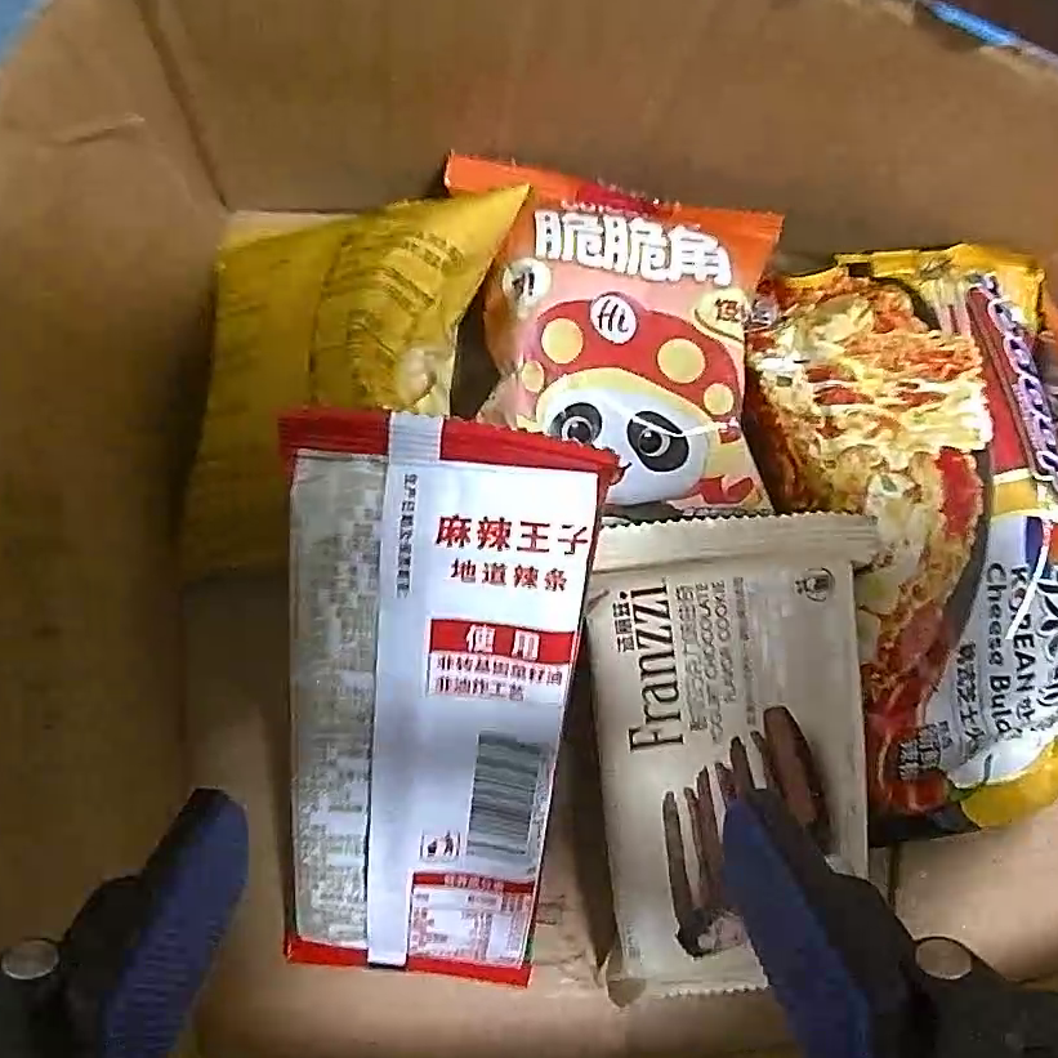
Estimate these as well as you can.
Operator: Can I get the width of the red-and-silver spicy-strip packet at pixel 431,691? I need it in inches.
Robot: Close to 2.1 inches.
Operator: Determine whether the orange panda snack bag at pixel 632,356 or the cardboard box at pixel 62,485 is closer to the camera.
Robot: Should be the cardboard box.
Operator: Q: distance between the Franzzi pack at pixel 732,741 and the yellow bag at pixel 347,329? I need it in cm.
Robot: roughly 11.7 centimeters
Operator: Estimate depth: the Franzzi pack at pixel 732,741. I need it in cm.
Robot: Somewhere near 16.3 centimeters.
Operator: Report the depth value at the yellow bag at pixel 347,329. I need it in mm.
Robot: It's 144 millimeters away.
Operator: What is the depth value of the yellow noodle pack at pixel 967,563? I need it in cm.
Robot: Roughly 16.3 centimeters.
